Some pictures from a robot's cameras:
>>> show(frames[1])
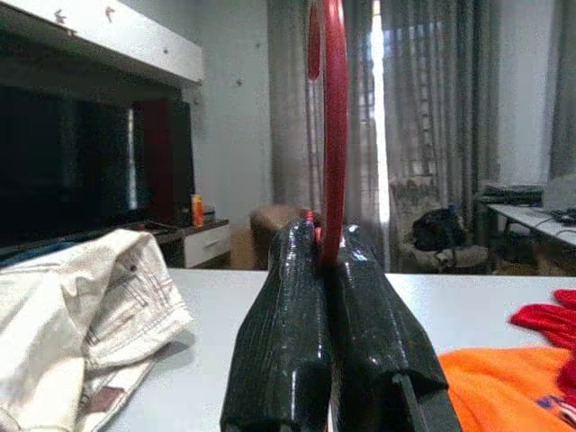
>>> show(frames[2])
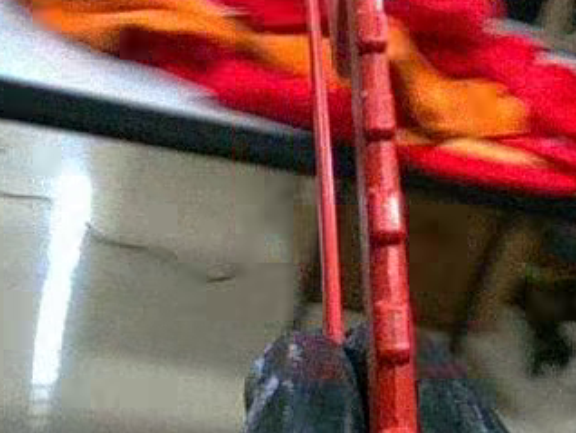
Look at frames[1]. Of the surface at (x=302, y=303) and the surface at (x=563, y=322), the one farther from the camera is the surface at (x=563, y=322).
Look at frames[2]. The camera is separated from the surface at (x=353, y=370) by 8cm.
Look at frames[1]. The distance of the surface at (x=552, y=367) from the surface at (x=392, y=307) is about 35cm.
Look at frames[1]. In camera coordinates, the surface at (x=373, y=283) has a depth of 7cm.
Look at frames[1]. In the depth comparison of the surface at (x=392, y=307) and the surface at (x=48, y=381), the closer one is the surface at (x=392, y=307).
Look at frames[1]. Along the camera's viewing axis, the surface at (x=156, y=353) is 47cm out.
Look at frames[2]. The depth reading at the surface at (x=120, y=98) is 45cm.
